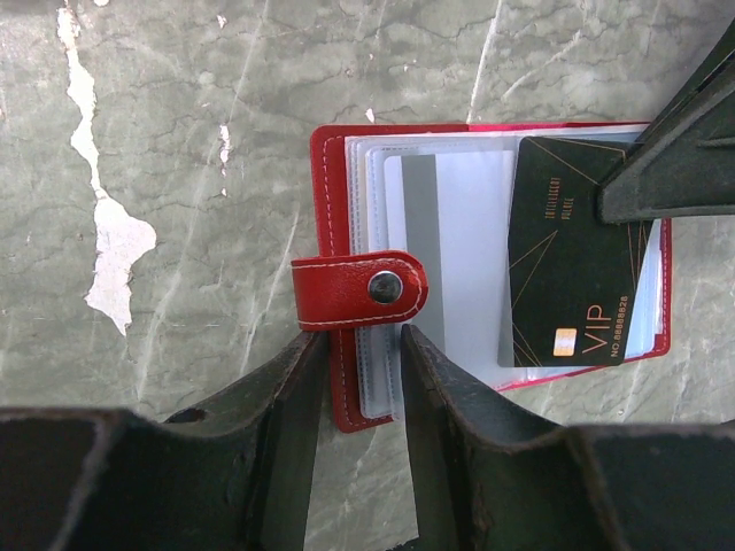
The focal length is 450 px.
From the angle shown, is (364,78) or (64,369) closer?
(64,369)

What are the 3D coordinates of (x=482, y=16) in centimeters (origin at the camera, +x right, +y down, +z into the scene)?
(4.2, -9.4, 16.0)

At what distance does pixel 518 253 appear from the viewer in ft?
0.536

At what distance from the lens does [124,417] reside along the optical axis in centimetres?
4.3

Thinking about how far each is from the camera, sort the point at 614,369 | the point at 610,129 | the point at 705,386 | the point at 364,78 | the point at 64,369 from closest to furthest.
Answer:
the point at 64,369, the point at 364,78, the point at 610,129, the point at 614,369, the point at 705,386

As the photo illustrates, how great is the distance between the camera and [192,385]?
5.53 inches

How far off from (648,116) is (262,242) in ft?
0.576

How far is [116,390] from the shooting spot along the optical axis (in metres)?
0.133

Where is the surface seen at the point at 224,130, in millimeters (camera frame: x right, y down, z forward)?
(-43, -45, 135)

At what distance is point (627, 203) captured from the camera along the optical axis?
155mm

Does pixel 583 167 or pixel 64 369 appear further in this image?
pixel 583 167

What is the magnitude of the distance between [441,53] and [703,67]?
0.089m

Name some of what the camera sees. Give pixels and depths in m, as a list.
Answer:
- dark credit card (563, 276): 0.165 m

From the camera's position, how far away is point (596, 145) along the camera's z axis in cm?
15.6

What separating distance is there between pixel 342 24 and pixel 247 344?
0.107 metres

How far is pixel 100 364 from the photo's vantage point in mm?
130

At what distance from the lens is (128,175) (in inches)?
4.99

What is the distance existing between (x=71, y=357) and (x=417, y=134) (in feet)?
0.412
